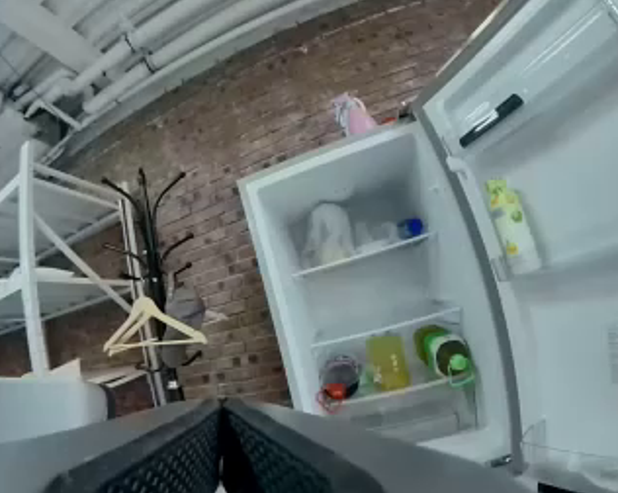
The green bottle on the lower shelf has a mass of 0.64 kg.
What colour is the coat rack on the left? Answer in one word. Black
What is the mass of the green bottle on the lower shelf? 0.64 kg
How far is the shelf at pixel (386, 400) away from the open fridge at pixel (364, 298), in centimetres? 39 centimeters.
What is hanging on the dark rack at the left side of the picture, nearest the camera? It is a light wooden clothes hanger.
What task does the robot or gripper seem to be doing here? Reaching toward an open fridge
Where along the depth axis is the point at (75, 180), counting from the camera, in centimetres? 110 centimeters.
Where along the depth axis is the shelf at pixel (386, 400), counting from the camera, in centimetres? 78 centimeters.
Depth estimate for the point at (73, 94), please. In centimetres, please. 121 centimeters.
